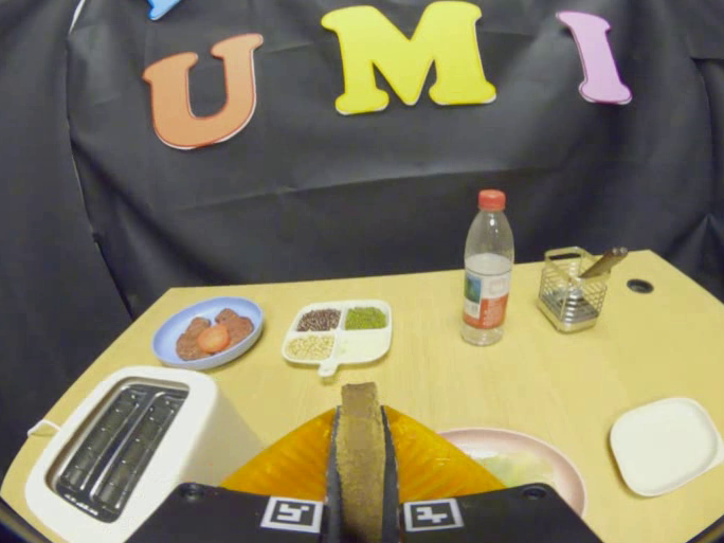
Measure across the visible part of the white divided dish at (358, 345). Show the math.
Actual size ≈ 16.3 cm
Opposite edges: (283, 343), (391, 334)
Size in pixels = √((391 − 283)² + (343 − 334)²) = 108 px
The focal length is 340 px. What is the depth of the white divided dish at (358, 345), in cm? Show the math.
Depth = focal length × actual size ÷ size in pixels = 340 × 16.3 ÷ 108 = 51.3 cm
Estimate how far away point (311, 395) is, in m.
0.400
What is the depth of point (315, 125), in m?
0.692
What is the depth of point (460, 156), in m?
0.712
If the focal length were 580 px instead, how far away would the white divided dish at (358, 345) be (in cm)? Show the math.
Depth = focal length × actual size ÷ size in pixels = 580 × 16.3 ÷ 108 = 87.5 cm
